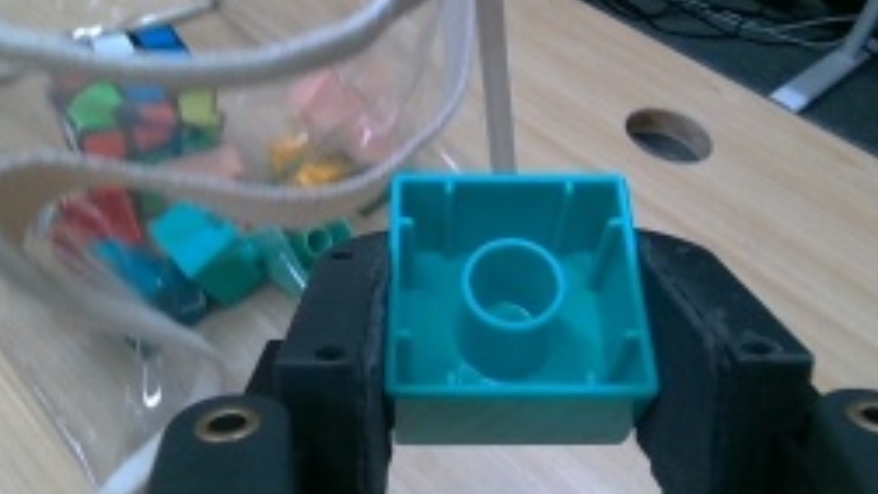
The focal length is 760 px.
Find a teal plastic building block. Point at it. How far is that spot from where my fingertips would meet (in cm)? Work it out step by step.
Where the fingertips would meet: at (507, 282), depth: about 11.2 cm
Teal plastic building block: at (470, 355), depth: about 9.9 cm
Forward = object depth - fingertip depth = 9.9 - 11.2 = -1.3 cm
Right of the fingertips: about -0.6 cm
Down from the fingertips: about 0.9 cm
Total distance = sqrt(forward^2 + right^2 + down^2) = sqrt((-1.3)^2 + (-0.6)^2 + 0.9^2) = 1.7 cm
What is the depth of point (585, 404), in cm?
8.9
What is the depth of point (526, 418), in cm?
9.2
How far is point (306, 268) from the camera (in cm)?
30.5
